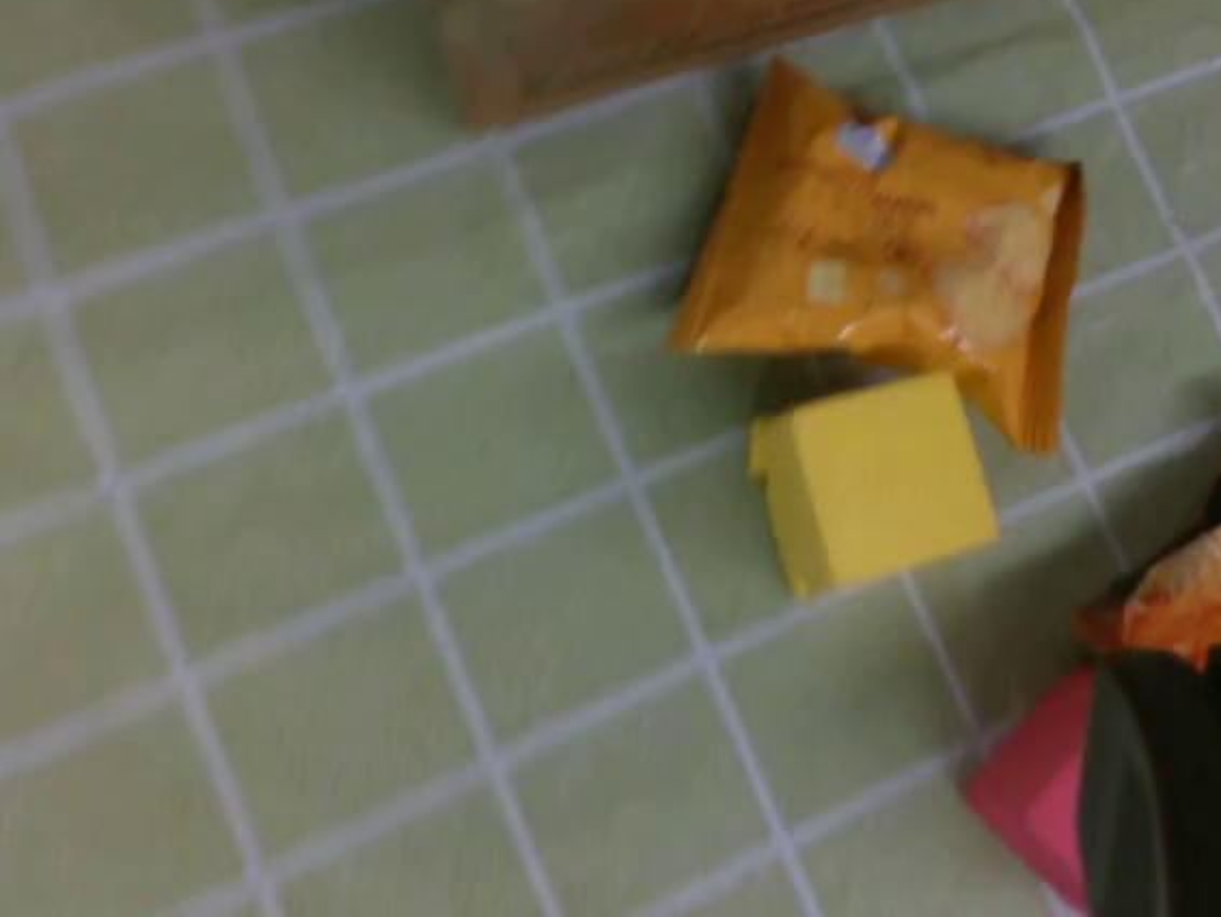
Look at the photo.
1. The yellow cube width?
approximately 4 centimetres
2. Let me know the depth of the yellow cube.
approximately 25 centimetres
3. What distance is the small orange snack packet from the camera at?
approximately 27 centimetres
